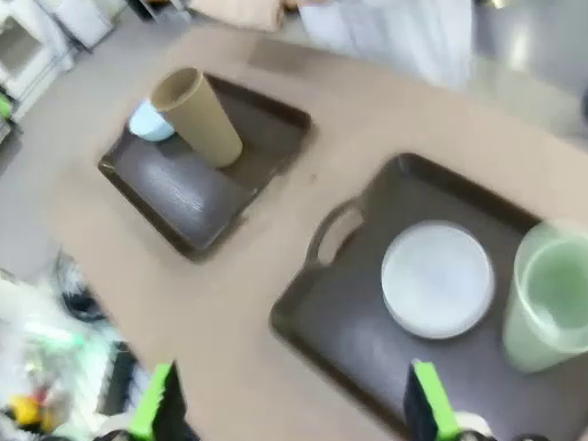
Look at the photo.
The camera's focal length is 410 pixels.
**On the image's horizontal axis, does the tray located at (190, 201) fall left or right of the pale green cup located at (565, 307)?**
left

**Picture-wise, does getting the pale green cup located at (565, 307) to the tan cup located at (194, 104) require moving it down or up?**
up

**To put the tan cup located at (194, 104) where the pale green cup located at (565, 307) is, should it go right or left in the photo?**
right

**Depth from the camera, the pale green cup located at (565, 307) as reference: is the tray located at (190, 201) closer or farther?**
farther

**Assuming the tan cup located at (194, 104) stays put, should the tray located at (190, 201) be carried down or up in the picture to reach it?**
up

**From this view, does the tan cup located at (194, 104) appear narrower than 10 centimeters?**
yes

